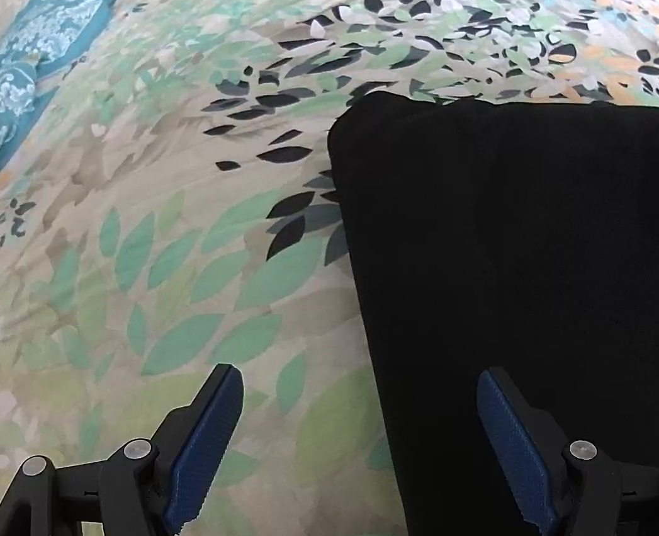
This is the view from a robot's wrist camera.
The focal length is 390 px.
> Next, the distance between the spot at pixel column 408, row 201 and the spot at pixel column 600, row 318.
A. 17.7 centimetres B. 10.0 centimetres
B
> What is the distance between the camera and the spot at pixel column 402, row 478?
A. 22.3 centimetres B. 12.7 centimetres C. 39.1 centimetres D. 7.3 centimetres
B
> Depth ordering question: the spot at pixel column 600, row 318 in front of the spot at pixel column 408, row 201 relative to the camera?
A. No B. Yes
B
> Give the depth of the spot at pixel column 155, row 4 relative to the camera.
A. 41.1 centimetres B. 62.9 centimetres
B
> How far from the spot at pixel column 402, row 478 is the spot at pixel column 364, row 151?
A. 34.2 centimetres B. 16.2 centimetres C. 7.7 centimetres D. 72.1 centimetres
B
> Could you estimate how far the spot at pixel column 364, row 151 is from the camera?
A. 20.5 centimetres B. 2.5 centimetres C. 10.2 centimetres D. 5.1 centimetres
A
> how much deeper in the frame is the spot at pixel column 349, row 486 than the spot at pixel column 649, row 448
A. 12.8 centimetres B. 5.6 centimetres C. 19.3 centimetres D. 8.5 centimetres
B
> Could you work out the distance between the spot at pixel column 155, row 4 and the spot at pixel column 349, row 486?
A. 177.0 centimetres B. 90.0 centimetres C. 348.3 centimetres
B
